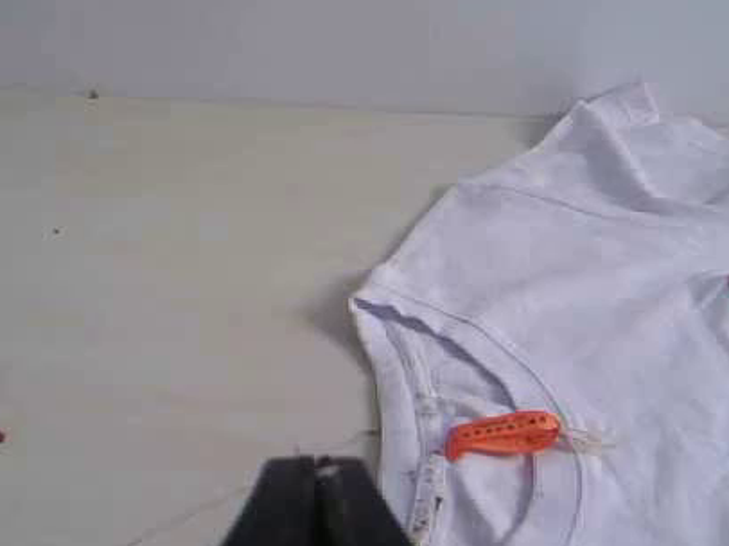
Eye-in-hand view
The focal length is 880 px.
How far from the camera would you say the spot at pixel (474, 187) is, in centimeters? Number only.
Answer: 57.7
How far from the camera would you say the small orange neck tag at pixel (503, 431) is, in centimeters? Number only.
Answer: 37.2
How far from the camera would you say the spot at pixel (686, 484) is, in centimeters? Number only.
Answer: 36.6
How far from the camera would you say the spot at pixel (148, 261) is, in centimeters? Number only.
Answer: 49.0
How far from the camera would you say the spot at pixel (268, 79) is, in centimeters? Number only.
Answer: 67.4
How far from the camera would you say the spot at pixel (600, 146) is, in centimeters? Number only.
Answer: 62.6
